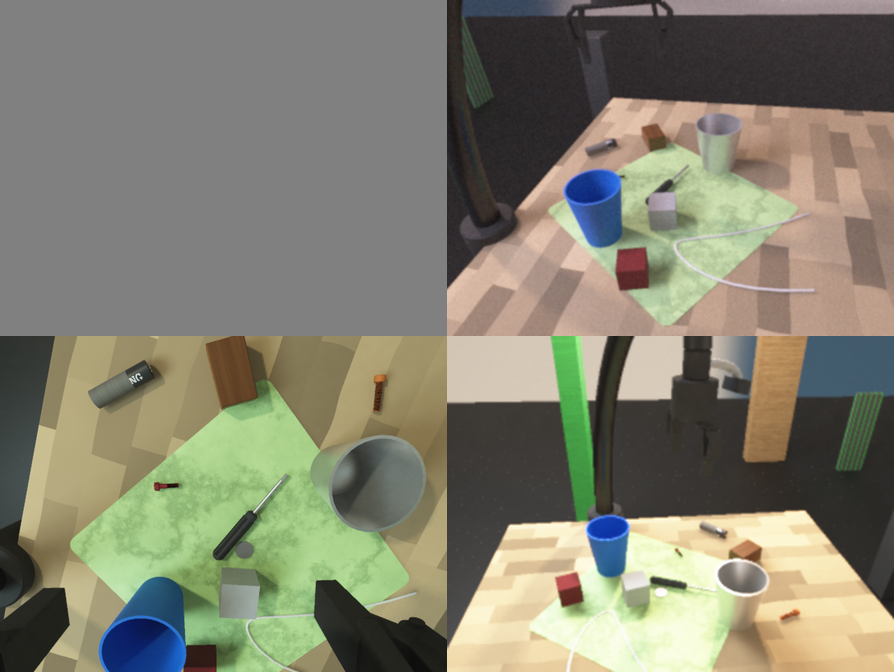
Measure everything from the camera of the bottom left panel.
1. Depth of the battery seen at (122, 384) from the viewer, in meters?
0.318 m
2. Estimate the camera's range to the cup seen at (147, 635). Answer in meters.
0.373 m
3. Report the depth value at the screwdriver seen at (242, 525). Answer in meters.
0.365 m
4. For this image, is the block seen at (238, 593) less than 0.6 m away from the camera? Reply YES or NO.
YES
